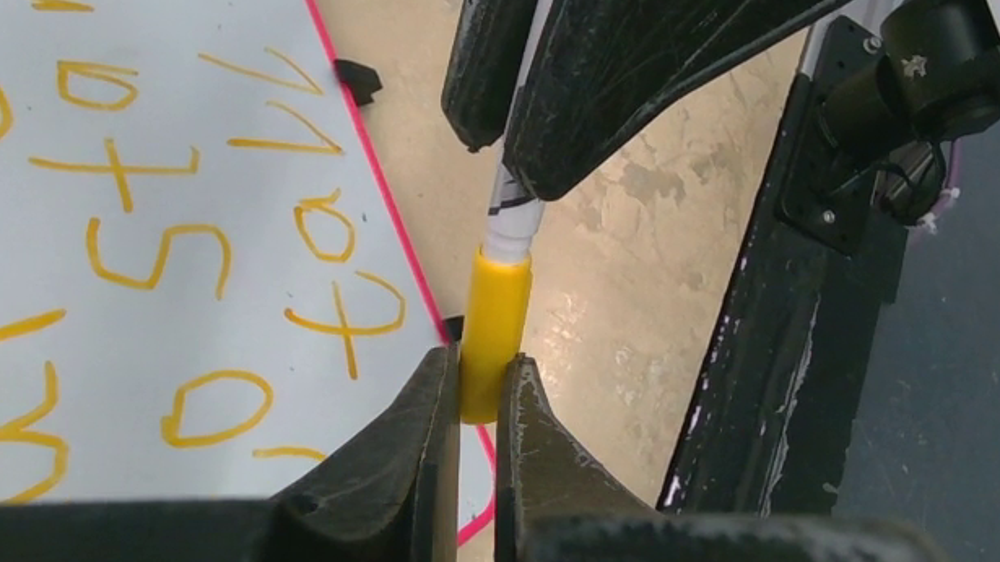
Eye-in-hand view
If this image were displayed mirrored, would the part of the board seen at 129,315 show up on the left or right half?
Right
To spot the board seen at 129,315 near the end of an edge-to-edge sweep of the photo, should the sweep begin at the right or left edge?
Right
